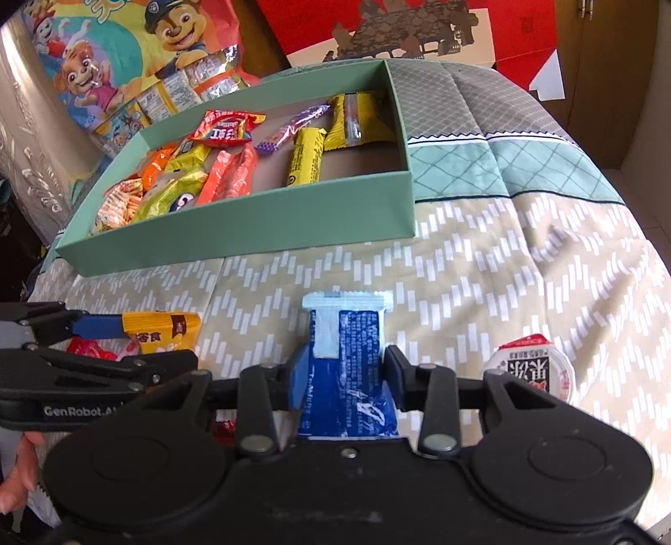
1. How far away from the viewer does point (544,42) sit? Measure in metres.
0.388 m.
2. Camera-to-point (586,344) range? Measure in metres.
0.141 m.
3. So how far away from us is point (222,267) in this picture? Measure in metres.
0.240 m.
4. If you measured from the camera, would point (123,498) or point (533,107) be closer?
Point (123,498).
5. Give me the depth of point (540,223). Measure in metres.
0.196 m.
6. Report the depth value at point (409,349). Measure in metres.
0.171 m.
